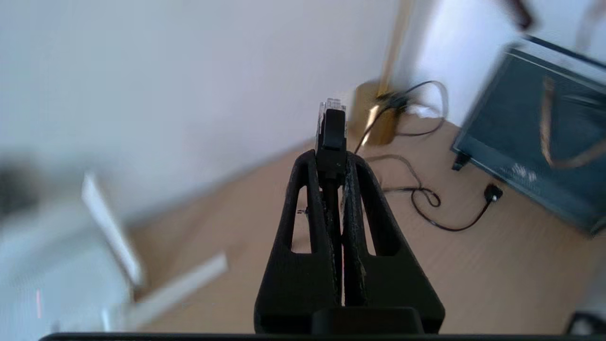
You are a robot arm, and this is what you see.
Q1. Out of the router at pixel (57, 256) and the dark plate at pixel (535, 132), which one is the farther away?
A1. Comparing how far the router at pixel (57, 256) and the dark plate at pixel (535, 132) are from the camera, the farther is the dark plate.

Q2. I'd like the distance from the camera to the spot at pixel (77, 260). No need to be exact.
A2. The estimated depth of the spot at pixel (77, 260) from the camera is 0.46 metres.

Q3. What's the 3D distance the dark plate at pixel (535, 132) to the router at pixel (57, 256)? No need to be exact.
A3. distance from the dark plate at pixel (535, 132) to the router at pixel (57, 256) is roughly 0.86 metres

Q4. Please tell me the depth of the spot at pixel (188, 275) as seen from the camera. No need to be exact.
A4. The z-distance from the camera to the spot at pixel (188, 275) is 0.48 metres.

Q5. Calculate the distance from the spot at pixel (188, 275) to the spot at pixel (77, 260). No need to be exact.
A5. distance from the spot at pixel (188, 275) to the spot at pixel (77, 260) is roughly 0.16 metres

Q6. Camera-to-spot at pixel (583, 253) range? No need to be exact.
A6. The spot at pixel (583, 253) is at a depth of 0.55 metres.

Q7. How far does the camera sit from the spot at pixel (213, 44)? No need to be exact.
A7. The image puts the spot at pixel (213, 44) at a depth of 0.44 metres.

